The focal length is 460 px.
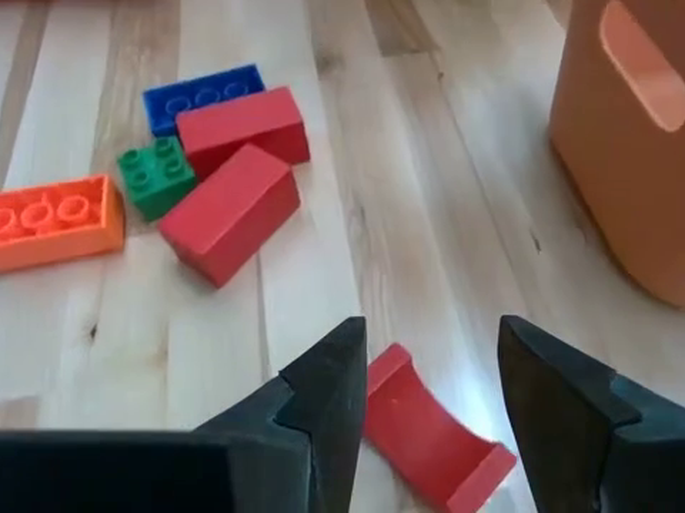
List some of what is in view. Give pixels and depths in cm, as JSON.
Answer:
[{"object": "curved red block", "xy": [431, 431], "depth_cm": 17.7}]

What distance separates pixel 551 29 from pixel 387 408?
0.289 meters

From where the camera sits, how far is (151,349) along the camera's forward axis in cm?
21.0

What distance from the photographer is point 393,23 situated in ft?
1.059

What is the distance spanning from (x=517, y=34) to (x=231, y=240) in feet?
0.810

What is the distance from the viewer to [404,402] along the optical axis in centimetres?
17.8

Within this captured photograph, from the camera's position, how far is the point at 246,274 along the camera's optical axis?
227 mm

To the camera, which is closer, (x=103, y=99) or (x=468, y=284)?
(x=468, y=284)

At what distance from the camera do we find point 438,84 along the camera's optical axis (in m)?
0.289

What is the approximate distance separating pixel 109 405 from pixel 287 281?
90 mm

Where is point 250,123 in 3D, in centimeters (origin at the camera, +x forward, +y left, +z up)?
(23.9, 4.6, 6.8)

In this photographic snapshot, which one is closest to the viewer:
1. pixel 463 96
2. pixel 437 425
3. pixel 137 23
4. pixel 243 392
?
pixel 437 425

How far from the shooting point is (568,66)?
0.702ft

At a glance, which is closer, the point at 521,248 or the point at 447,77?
the point at 521,248

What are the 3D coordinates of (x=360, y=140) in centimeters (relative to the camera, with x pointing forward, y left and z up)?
(26.8, -1.1, 6.7)

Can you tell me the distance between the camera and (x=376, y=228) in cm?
23.6

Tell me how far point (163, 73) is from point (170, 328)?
0.180 metres

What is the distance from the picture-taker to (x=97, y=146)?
276mm
